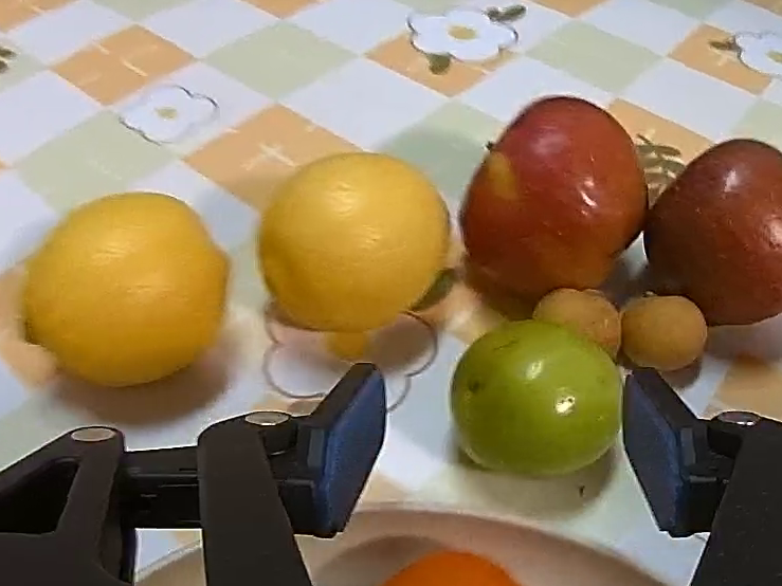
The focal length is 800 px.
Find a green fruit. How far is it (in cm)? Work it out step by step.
Position in the image: (534, 398)
Endpoints: (537, 318), (537, 477)
Size in pixels = 477 − 318 = 159 px
True size ≈ 4.3 cm
Depth = focal length × true size ÷ size in pixels = 800 × 4.3 ÷ 159 = 21.6 cm
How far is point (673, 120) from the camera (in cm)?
36.8
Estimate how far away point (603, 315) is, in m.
0.245
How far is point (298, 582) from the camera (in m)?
0.064
